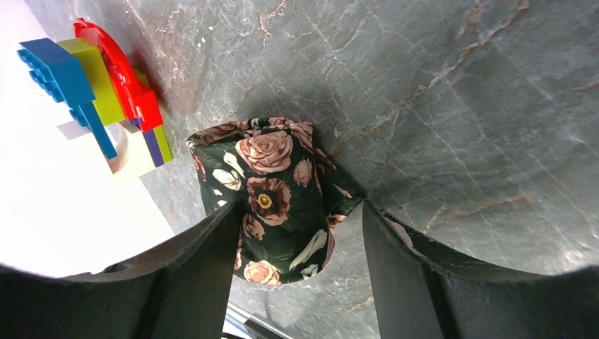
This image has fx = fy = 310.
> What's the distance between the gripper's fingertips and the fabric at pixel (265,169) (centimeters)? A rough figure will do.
around 3 centimeters
